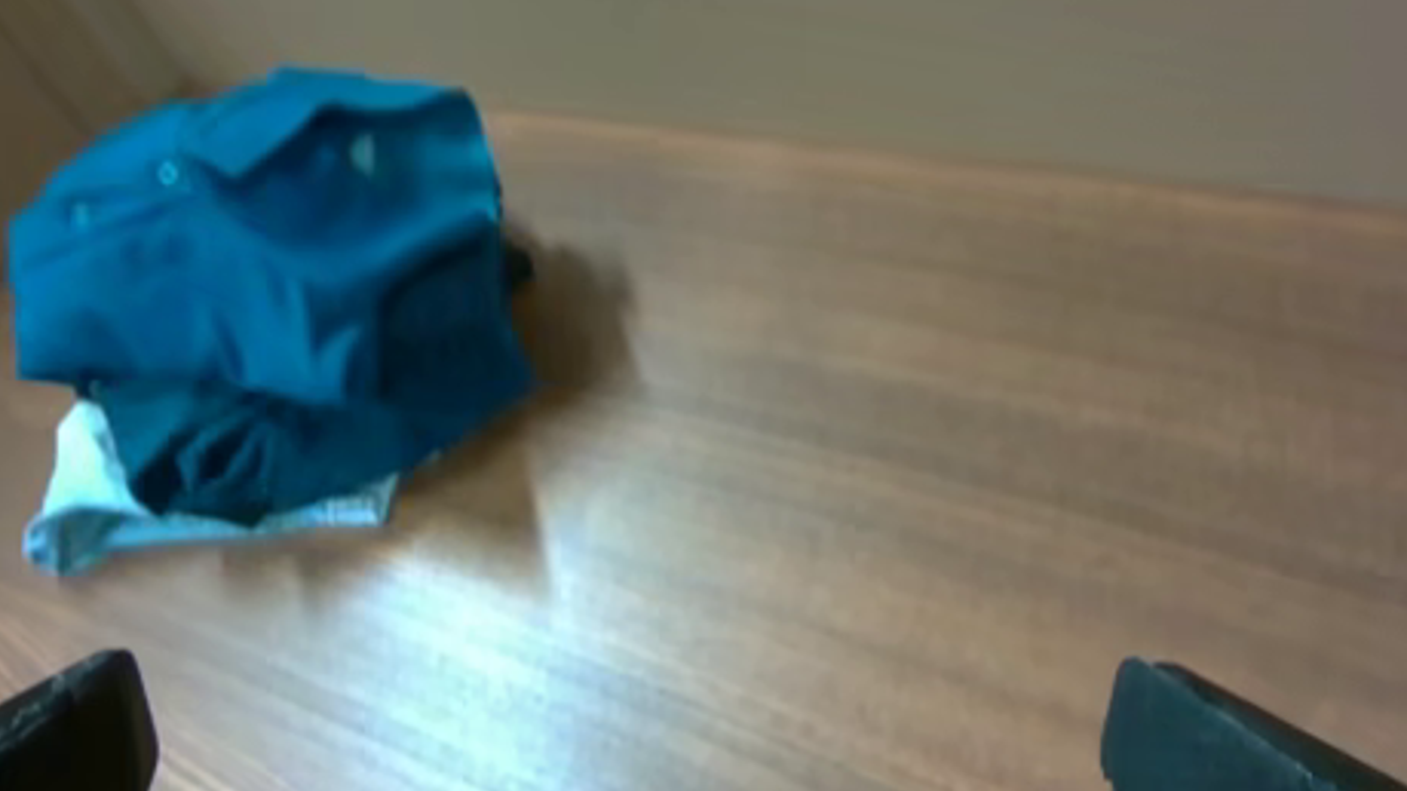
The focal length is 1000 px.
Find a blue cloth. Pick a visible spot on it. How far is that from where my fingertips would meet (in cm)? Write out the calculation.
Where the fingertips would meet: at (647, 705), depth ≈ 9.5 cm
Blue cloth: at (262, 240), depth ≈ 52.5 cm
Ahead = object depth - fingertip depth = 52.5 - 9.5 = 43.0 cm
Right of the fingertips ≈ -20.5 cm
Down from the fingertips ≈ -8.7 cm
Distance = √(ahead² + right² + down²) = √(43.0² + (-20.5)² + (-8.7)²) = 48.4 cm
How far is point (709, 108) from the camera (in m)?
0.716
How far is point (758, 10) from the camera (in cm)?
62.6
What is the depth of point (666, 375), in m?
0.603
